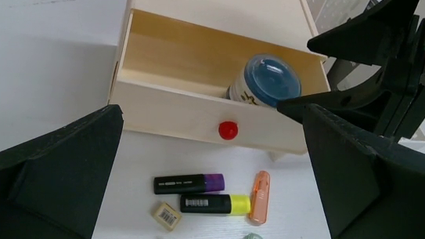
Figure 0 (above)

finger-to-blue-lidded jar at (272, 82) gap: 0.16 meters
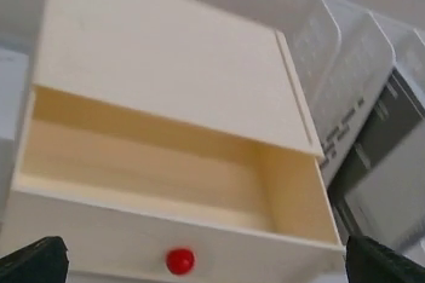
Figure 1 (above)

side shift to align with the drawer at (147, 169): left by 0.05 meters
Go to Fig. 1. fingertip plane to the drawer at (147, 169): 0.18 meters
